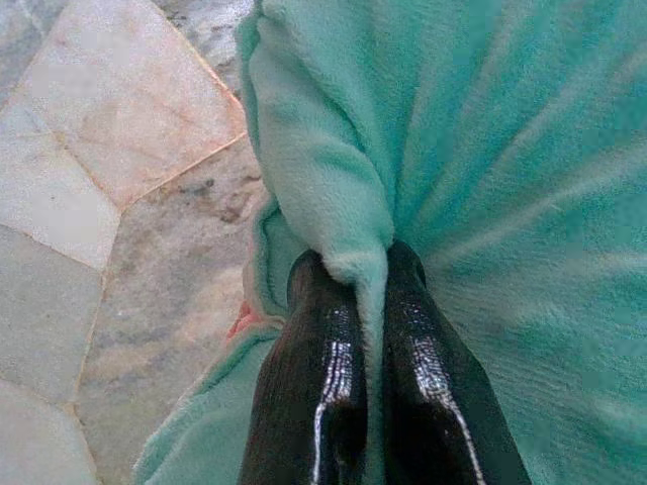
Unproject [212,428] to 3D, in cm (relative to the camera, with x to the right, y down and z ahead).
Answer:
(-2.8, 4.7, 10.3)

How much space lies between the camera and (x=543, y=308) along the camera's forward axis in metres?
0.079

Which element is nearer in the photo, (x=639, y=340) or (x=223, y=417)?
(x=639, y=340)

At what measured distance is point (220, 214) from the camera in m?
0.518

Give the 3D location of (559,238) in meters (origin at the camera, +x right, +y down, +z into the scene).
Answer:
(0.048, -0.001, 0.083)

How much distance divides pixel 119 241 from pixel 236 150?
0.187 metres

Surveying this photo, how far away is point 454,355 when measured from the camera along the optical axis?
0.062 m

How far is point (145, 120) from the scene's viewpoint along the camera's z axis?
540 millimetres

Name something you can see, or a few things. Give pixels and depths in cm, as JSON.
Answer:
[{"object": "fabric", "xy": [486, 152], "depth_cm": 9.0}]

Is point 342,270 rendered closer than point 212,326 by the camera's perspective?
Yes

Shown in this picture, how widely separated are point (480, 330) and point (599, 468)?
2.9 centimetres

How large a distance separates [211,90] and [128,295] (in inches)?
11.74

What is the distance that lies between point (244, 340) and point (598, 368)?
8.5 centimetres

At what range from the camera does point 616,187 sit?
8.1cm

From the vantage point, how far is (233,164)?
542 mm

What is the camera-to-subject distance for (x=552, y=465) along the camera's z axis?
72 millimetres

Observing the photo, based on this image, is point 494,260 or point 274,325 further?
point 274,325

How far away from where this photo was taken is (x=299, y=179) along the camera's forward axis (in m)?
0.081
